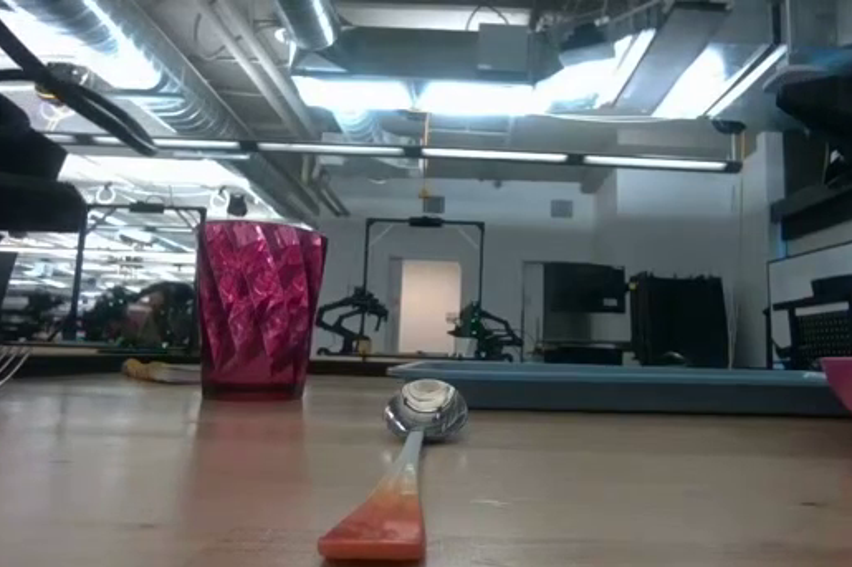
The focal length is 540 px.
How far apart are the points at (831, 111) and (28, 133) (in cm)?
49.4
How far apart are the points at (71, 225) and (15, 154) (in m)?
0.080
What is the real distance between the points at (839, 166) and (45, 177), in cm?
55.7
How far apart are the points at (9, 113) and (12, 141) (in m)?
0.013
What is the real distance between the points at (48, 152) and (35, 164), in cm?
1.0
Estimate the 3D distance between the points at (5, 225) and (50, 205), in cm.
1.9
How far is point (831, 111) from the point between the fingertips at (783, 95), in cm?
3.5
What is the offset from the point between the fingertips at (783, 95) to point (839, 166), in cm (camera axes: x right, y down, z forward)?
8.9, 3.6, 6.9
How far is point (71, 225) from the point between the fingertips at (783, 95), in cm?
45.3
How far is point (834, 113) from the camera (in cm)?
38.3
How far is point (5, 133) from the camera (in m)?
0.262
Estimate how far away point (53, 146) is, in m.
0.287
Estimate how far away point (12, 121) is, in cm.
26.4
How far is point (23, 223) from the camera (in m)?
0.208
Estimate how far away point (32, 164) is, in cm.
27.7
